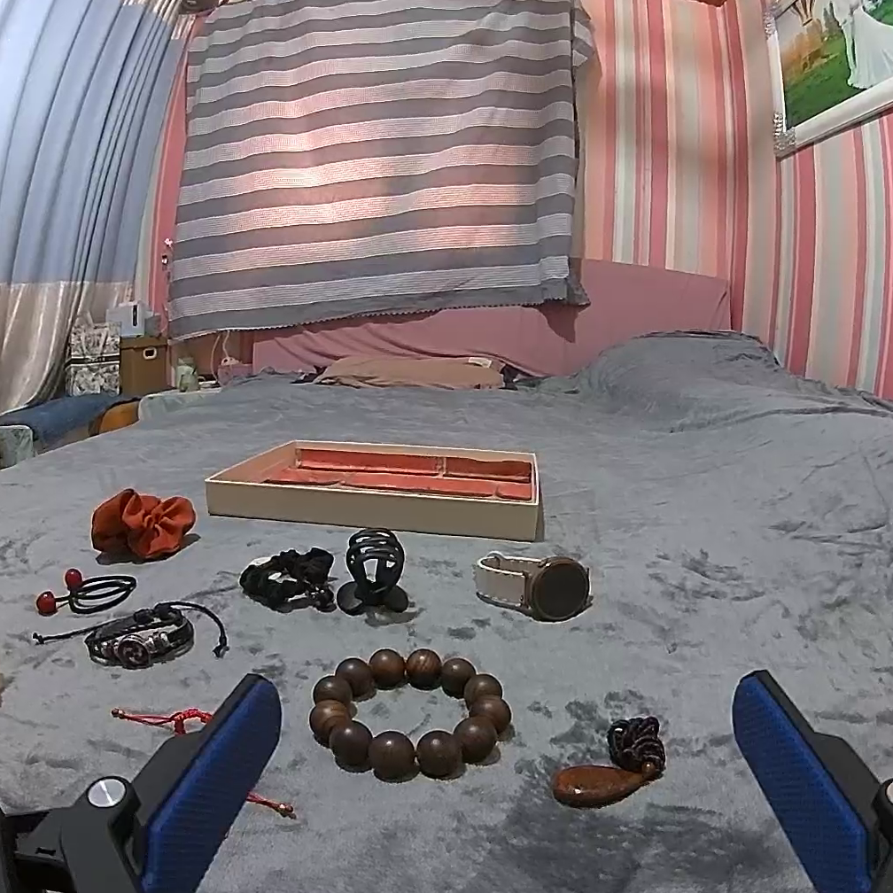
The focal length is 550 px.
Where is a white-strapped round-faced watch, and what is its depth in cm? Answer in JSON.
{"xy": [548, 590], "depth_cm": 35.6}
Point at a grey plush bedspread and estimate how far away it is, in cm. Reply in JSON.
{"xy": [711, 518], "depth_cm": 54.2}
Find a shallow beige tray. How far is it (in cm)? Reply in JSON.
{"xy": [238, 491], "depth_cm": 48.7}
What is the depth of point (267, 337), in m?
2.025
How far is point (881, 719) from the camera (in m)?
0.238
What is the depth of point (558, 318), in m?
2.056
